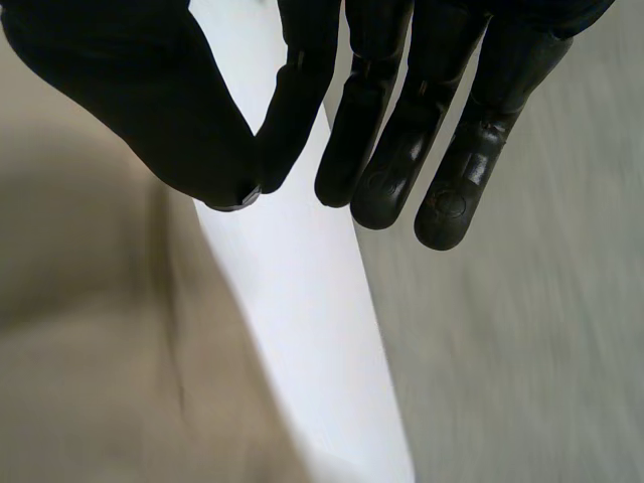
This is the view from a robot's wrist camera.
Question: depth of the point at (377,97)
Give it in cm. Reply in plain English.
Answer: The point at (377,97) is at a depth of 13.7 centimeters.

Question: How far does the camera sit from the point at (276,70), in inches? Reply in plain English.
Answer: The point at (276,70) has a depth from the camera of 21.6 inches.

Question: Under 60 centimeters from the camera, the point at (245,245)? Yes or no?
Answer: Yes.

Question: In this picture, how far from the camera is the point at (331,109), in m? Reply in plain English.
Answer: The estimated depth of the point at (331,109) from the camera is 0.715 meters.

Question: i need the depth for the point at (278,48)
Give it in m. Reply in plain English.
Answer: The distance between the lens and the point at (278,48) is 0.576 meters.

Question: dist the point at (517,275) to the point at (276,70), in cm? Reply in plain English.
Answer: The direct distance between the point at (517,275) and the point at (276,70) works out to 45.7 centimeters.

